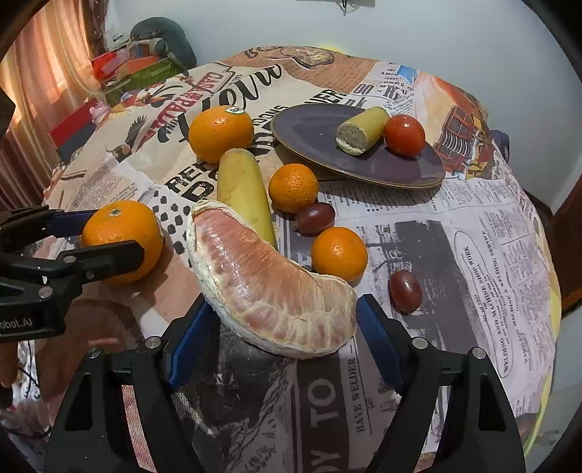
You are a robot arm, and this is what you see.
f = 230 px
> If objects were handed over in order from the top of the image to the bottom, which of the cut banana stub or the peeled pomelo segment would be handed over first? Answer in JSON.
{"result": "the cut banana stub"}
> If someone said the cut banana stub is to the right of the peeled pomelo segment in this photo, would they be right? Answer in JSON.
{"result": "yes"}
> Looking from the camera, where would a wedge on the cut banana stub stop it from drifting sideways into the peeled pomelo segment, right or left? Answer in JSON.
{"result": "left"}
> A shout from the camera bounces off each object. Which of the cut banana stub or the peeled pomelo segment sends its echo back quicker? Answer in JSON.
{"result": "the peeled pomelo segment"}
